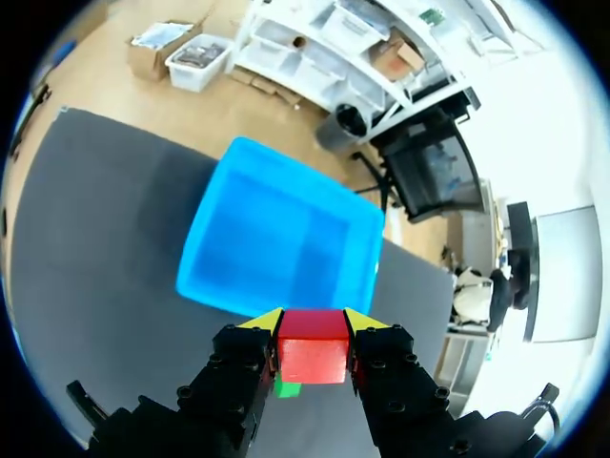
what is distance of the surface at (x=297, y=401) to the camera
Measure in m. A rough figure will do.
about 0.25 m
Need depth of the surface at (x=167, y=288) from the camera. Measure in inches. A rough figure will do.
about 7 in
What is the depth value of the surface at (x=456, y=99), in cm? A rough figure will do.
about 94 cm
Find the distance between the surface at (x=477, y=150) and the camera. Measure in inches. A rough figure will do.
about 54 in
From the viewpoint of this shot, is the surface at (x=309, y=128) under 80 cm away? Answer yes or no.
no
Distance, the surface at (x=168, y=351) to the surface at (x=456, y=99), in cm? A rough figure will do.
about 184 cm
